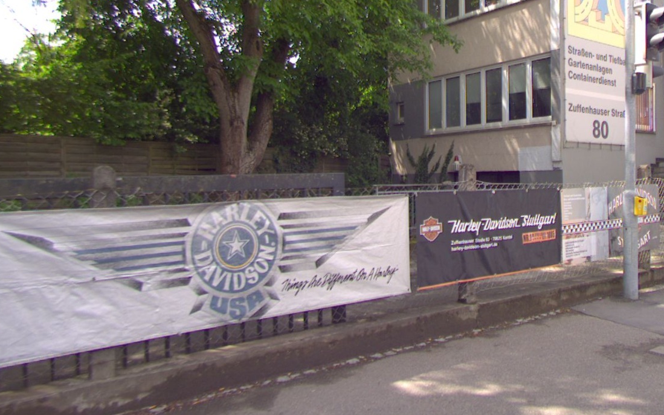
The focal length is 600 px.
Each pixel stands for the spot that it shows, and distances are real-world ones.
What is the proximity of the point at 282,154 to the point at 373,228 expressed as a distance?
39.0ft

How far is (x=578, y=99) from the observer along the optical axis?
14.3 metres

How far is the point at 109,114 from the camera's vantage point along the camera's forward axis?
1272 cm

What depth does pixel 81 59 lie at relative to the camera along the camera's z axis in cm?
1356

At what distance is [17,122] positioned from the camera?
44.0ft

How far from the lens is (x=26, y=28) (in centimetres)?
1423

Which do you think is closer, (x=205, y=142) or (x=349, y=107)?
(x=205, y=142)

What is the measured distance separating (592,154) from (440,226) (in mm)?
11163

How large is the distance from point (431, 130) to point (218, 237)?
1512 centimetres

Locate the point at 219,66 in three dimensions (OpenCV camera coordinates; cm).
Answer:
(-245, -302, 1365)

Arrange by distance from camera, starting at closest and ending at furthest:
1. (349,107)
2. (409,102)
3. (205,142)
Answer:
1. (205,142)
2. (409,102)
3. (349,107)

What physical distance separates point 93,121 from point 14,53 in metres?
4.62

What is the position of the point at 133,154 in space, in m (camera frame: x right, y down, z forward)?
(-4.15, -1.11, 13.48)

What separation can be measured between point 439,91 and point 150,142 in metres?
8.83

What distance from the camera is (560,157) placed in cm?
1419

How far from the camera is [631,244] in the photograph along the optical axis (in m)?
6.24

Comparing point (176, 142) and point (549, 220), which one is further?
point (176, 142)

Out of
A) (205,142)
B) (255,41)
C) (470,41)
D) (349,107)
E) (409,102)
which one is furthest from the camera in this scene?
(349,107)

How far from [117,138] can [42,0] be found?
11.9 ft

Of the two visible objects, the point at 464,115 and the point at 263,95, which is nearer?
the point at 263,95

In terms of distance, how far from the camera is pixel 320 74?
18178 mm

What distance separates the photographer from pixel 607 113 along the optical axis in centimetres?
1499

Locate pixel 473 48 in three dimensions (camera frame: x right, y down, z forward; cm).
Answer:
(408, -442, 1672)
